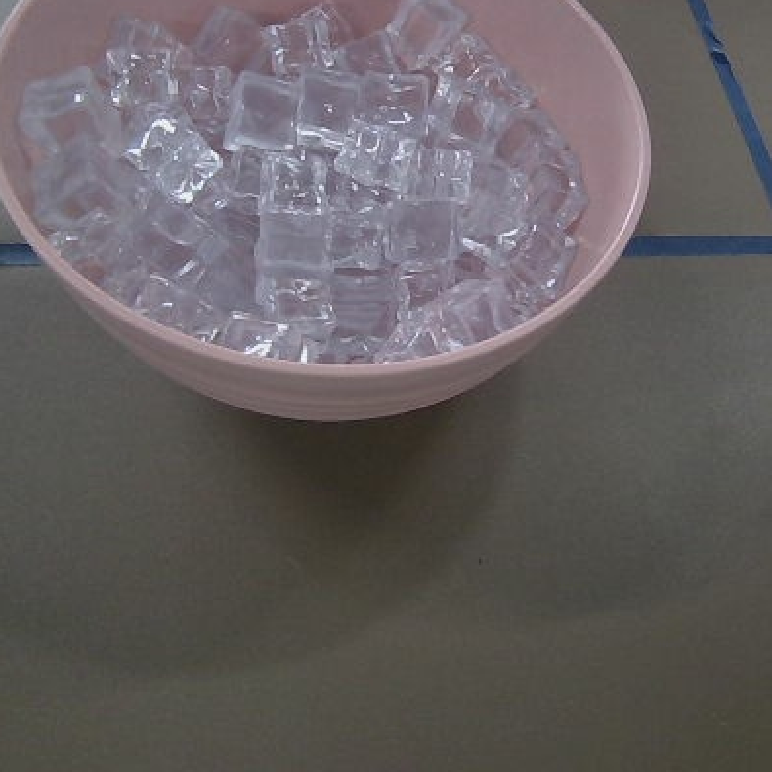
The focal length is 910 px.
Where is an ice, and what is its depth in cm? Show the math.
Pixel: (427, 24)
Opposite edges: (399, 3), (445, 49)
Size in pixels = sqrt((445 - 399)^2 + (49 - 3)^2) = 65 px
True size ≈ 2.5 cm
Distance = focal length * true size / size in pixels = 910 * 2.5 / 65 = 35.0 cm
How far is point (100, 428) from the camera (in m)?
0.306
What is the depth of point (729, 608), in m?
0.315
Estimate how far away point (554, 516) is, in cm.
32.1
